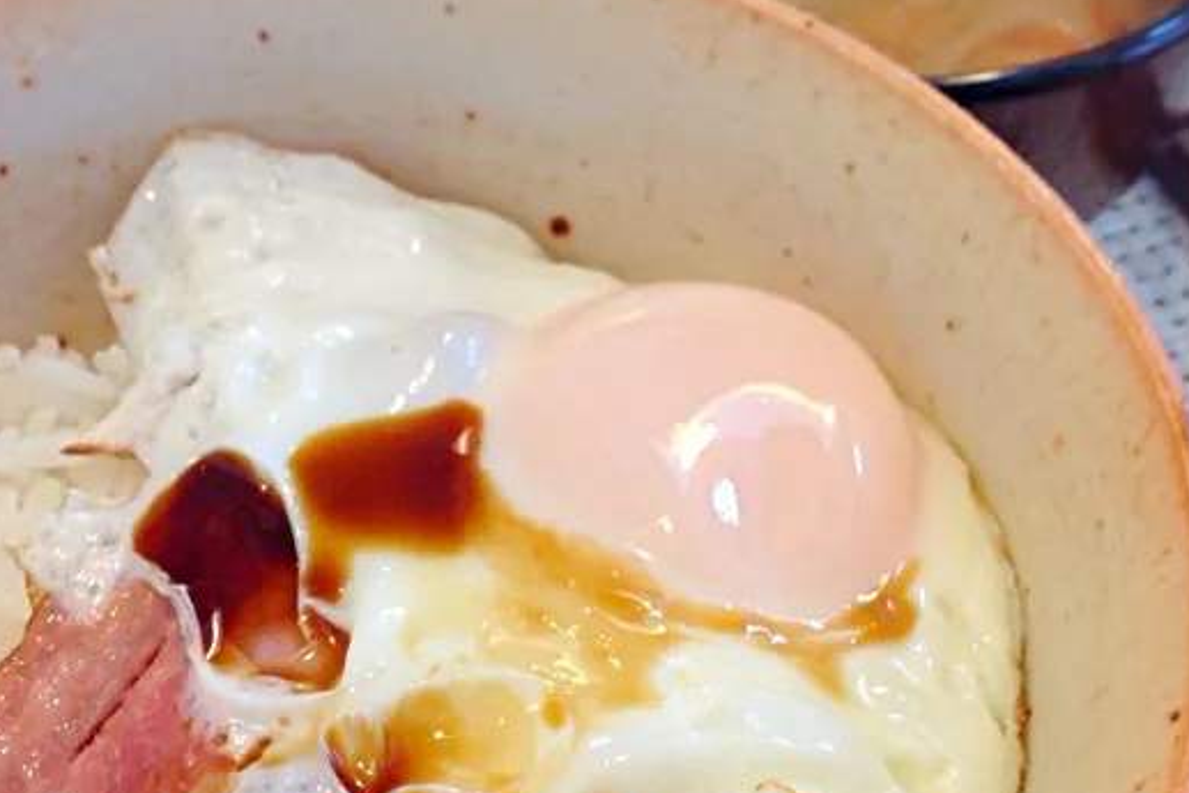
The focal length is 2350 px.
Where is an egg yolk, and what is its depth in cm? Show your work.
Location: (711, 444)
Opposite edges: (495, 366), (914, 518)
Size in pixels = √((914 - 495)² + (518 - 366)²) = 446 px
Real size ≈ 4.0 cm
Depth = focal length × real size / size in pixels = 2350 × 4.0 / 446 = 21.1 cm
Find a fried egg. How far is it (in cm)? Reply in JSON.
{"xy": [566, 660], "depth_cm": 20.2}
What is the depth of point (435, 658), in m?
0.202
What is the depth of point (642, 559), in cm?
20.8
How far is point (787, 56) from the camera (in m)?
0.222
